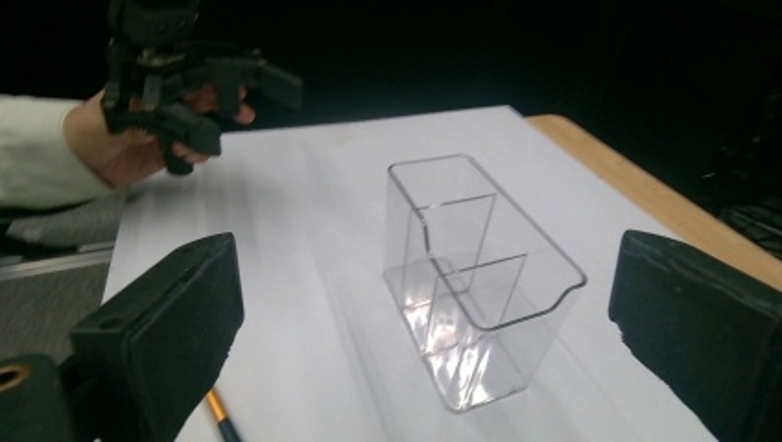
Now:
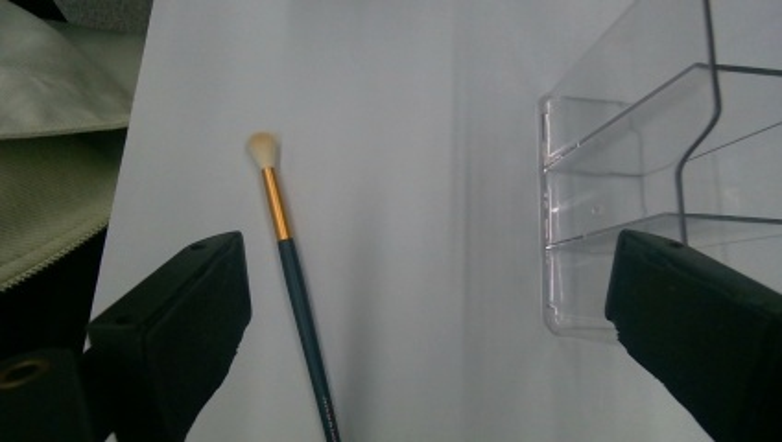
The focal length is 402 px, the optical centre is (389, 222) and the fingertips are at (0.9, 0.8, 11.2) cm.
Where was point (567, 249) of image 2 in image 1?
[440, 352]
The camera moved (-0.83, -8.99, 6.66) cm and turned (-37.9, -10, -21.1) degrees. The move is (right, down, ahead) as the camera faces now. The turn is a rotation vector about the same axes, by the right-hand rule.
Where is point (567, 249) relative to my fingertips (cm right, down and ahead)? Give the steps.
In image 1: (440, 352)
Lens distortion: small
Corrected for the turn = (440, 352) rotated by (37.9, 10, 21.1) degrees = (513, 106)
Disparity in y = 106 - 249 = -143 px
Pixels from centre = 106 - 222 = -116 px
Depth = (focal length * move down - pixels from centre * move ahead) / disparity = (402 * (-8.99) - (-116) * 6.66) / (-143) = (-3613.98 - (-772.56)) / (-143) = -2841.42 / (-143) = 19.9 cm
Right of the camera = (x - centre x) * depth / focal length = (567 - 389) * 19.9 / 402 = 8.8 cm
Down from the camera = (y - centre y) * depth / focal length = (249 - 222) * 19.9 / 402 = 1.3 cm
Offset = (right, down, depth) - fingertips = (8.8, 1.3, 19.9) - (0.9, 0.8, 11.2) = (7.9, 0.5, 8.7) cm
Is that point where the fingertips would close? no
